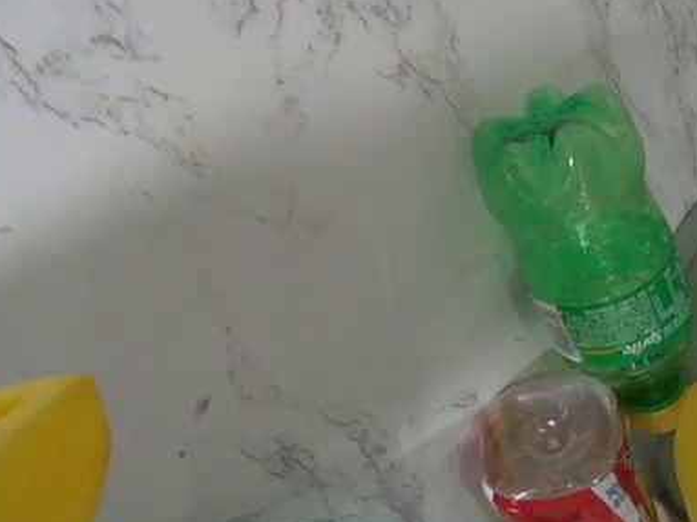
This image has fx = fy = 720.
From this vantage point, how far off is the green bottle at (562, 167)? Maybe 24.9cm.
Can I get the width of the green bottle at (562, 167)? roughly 5.7cm
